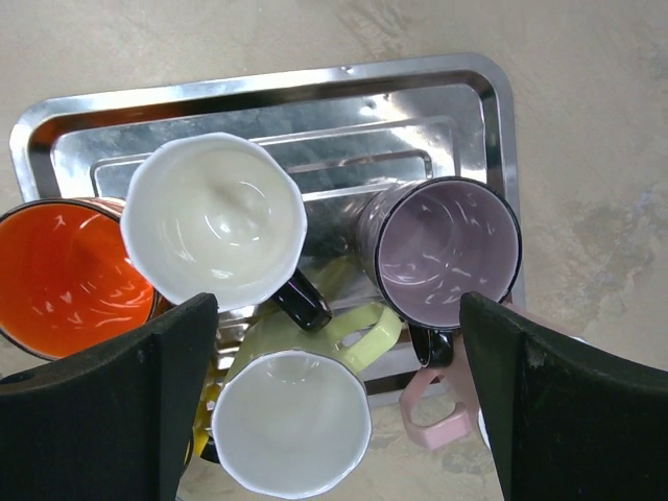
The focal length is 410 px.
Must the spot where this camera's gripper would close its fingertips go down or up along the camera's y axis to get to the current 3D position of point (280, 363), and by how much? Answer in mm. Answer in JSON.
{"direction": "down", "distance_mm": 39}

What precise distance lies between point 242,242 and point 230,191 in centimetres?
3.7

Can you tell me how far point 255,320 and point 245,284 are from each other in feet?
0.359

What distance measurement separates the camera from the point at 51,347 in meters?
0.218

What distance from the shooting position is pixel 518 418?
0.331ft

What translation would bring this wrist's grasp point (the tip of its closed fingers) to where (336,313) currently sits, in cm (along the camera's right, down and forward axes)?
(-0.2, 3.0, 17.5)

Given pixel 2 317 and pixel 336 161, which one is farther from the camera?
pixel 336 161

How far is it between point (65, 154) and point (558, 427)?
0.323 m

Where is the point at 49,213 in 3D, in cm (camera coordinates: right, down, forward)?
(-15.3, -2.2, 21.3)

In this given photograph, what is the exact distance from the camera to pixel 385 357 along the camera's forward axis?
0.335 metres

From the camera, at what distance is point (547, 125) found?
1.055ft

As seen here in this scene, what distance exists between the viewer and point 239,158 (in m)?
0.200

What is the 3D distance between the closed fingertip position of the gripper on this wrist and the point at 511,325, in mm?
63

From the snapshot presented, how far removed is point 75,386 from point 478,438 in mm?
364

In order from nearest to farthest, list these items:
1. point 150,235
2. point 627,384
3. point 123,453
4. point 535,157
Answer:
1. point 627,384
2. point 123,453
3. point 150,235
4. point 535,157

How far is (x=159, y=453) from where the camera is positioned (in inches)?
3.99

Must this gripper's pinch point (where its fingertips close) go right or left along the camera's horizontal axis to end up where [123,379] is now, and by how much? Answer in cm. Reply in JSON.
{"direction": "left", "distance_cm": 4.4}

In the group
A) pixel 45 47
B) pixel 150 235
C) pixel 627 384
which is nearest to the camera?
pixel 627 384

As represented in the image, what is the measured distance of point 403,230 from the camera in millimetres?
314

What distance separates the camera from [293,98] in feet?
0.955

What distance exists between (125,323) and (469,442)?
11.69 inches

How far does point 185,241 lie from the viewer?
21.7cm

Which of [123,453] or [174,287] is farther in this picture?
[174,287]

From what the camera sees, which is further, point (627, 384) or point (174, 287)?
point (174, 287)

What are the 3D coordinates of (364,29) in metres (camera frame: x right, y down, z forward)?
(0.017, -0.162, 0.292)

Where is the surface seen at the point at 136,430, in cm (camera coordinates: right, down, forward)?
(-4.6, 3.9, 9.0)

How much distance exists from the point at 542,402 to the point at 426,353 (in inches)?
7.02
